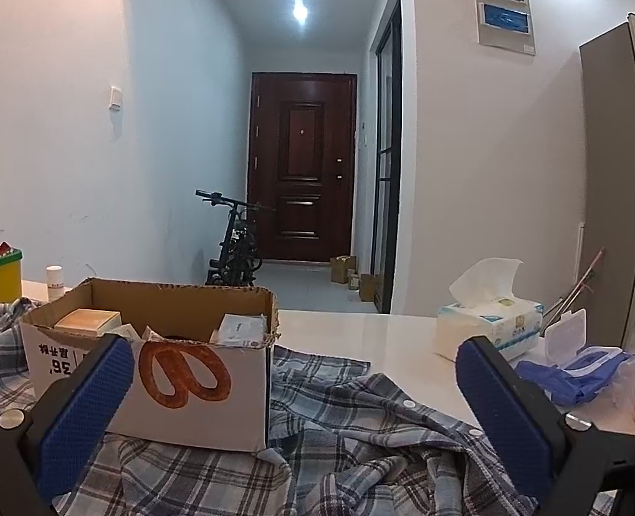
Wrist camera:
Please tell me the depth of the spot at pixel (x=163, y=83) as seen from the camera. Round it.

1.7 m.

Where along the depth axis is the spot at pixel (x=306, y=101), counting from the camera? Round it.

4.1 m.

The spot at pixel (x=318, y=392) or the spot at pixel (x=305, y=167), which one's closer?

The spot at pixel (x=318, y=392).

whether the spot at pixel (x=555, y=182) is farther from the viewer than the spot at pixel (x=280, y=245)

No.

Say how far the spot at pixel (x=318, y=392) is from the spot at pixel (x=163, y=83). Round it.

1.9 m.

